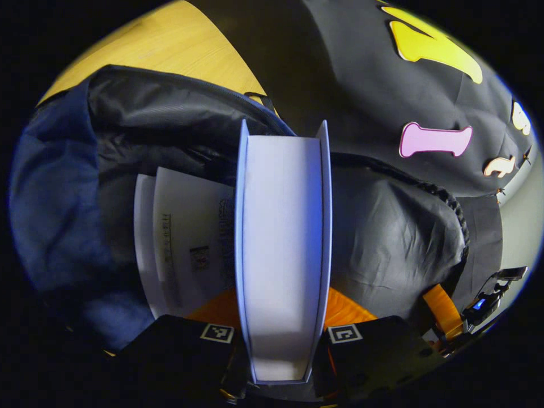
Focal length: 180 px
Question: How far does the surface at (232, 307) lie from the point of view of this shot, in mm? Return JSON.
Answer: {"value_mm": 97}

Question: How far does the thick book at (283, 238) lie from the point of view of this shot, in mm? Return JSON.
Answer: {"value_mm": 85}

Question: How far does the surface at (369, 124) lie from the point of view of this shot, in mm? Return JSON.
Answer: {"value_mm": 360}

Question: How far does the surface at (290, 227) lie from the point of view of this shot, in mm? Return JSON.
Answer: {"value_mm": 86}

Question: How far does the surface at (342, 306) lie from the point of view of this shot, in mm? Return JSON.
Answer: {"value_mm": 92}

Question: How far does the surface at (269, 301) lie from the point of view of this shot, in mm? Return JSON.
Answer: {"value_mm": 80}

